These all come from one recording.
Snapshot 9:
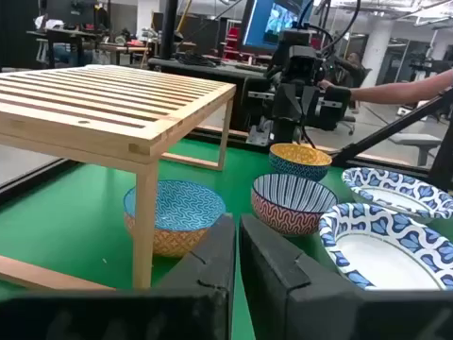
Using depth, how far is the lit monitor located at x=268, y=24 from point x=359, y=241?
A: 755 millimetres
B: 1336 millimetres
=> A
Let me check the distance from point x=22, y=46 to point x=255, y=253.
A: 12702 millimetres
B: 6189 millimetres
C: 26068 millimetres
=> B
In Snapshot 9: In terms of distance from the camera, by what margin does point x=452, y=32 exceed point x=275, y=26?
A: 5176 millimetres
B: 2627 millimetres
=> B
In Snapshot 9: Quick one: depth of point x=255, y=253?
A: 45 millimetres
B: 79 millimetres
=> B
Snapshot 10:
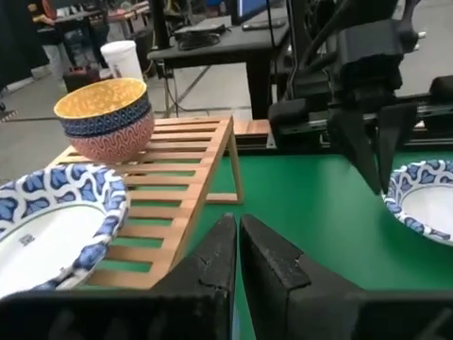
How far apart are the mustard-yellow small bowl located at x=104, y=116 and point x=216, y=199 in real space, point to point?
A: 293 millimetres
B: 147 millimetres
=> A
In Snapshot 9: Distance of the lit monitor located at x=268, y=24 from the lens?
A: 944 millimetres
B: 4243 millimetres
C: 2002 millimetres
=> A
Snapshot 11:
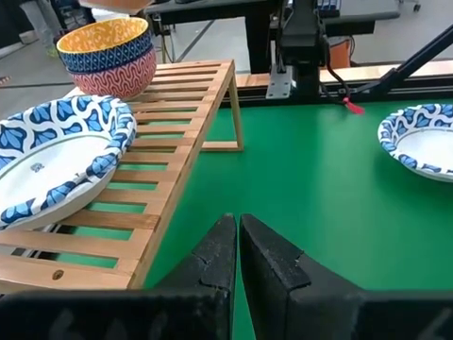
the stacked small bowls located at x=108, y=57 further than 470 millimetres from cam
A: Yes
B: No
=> B
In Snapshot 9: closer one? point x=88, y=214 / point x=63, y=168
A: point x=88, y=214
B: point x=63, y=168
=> A
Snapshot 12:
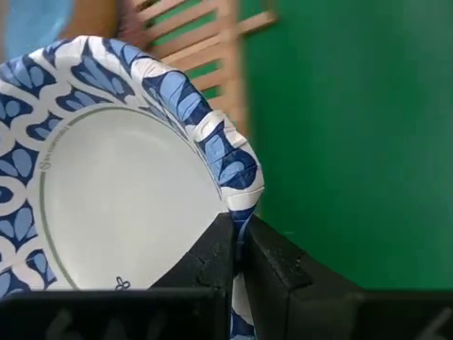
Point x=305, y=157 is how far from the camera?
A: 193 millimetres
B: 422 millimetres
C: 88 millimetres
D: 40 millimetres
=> B
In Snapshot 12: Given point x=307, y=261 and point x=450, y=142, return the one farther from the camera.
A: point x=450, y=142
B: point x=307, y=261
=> A
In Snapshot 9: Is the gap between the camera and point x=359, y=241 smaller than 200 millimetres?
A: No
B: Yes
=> A
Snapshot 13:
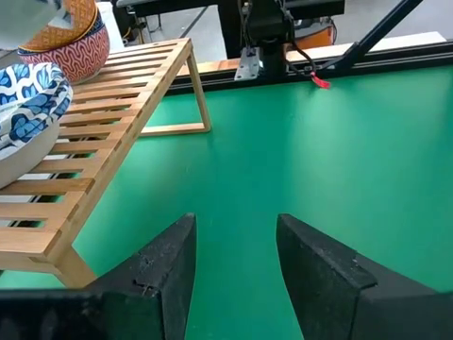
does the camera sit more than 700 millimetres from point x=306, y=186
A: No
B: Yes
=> A
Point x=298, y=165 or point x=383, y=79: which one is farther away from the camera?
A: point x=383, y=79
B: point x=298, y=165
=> A
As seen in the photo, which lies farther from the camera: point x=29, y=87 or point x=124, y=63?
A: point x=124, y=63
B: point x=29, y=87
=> A
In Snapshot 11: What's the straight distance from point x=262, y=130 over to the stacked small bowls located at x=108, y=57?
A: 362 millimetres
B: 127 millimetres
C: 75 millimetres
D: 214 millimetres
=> A
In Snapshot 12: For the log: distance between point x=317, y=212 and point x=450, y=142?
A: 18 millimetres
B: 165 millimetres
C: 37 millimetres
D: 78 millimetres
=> B
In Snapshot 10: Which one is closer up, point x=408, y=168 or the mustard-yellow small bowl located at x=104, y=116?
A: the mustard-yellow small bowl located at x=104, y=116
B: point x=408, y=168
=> A
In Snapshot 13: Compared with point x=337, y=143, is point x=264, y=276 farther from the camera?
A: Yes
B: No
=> B
